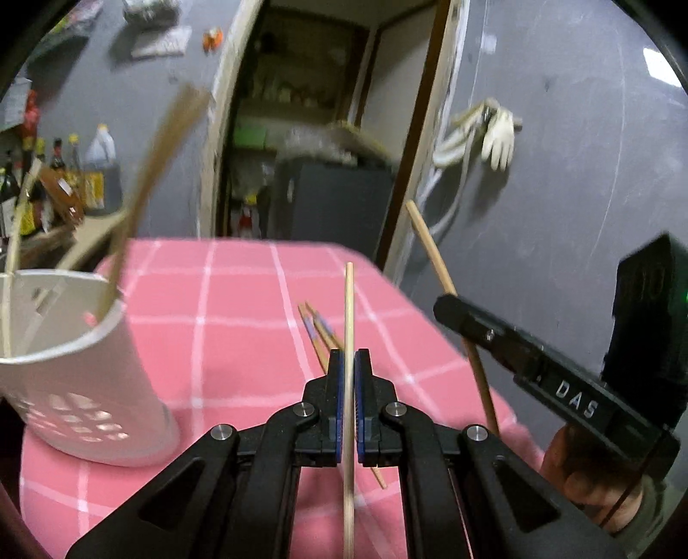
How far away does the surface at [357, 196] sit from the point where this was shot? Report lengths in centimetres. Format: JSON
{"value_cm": 122.9}
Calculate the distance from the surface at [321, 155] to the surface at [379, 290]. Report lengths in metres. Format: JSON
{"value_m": 0.993}
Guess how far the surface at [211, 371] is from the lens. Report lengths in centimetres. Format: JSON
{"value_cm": 21.3}
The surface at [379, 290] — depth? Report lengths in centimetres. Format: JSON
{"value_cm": 40.8}
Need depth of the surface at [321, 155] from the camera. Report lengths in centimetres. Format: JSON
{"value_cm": 114.4}
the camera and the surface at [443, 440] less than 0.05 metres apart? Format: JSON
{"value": false}
